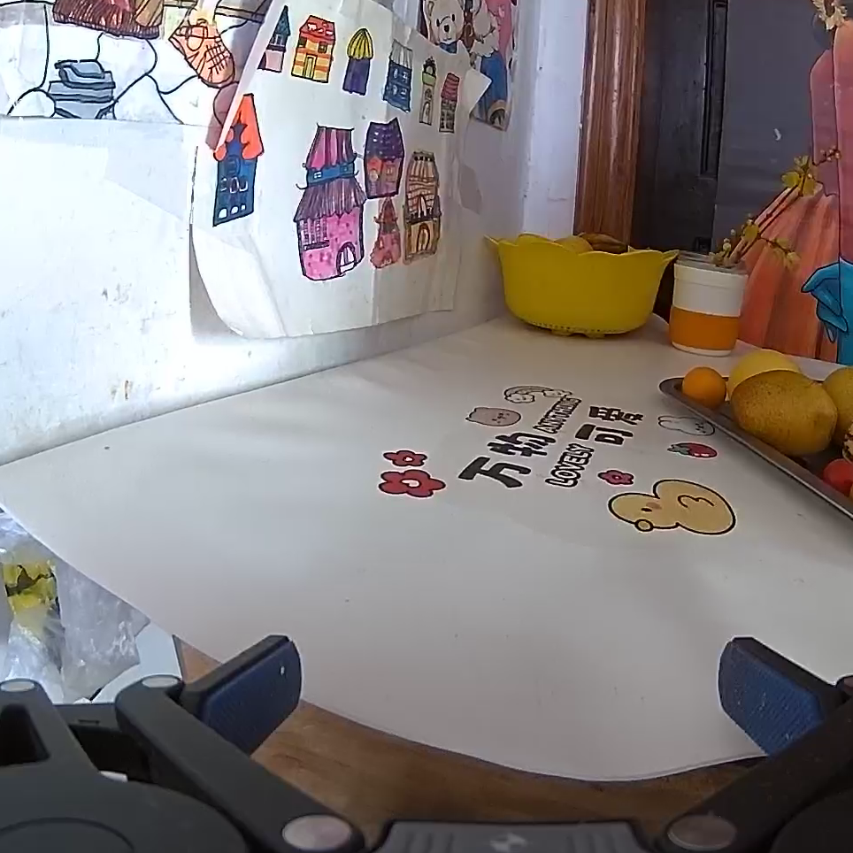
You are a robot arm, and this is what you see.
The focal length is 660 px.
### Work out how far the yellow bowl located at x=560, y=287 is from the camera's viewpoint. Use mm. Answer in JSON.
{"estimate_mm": 652}

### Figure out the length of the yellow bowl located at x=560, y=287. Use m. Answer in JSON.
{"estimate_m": 0.166}

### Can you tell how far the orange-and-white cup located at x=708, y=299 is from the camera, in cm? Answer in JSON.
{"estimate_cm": 65.2}

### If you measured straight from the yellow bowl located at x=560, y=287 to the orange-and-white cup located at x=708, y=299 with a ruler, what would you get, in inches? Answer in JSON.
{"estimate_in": 6.2}

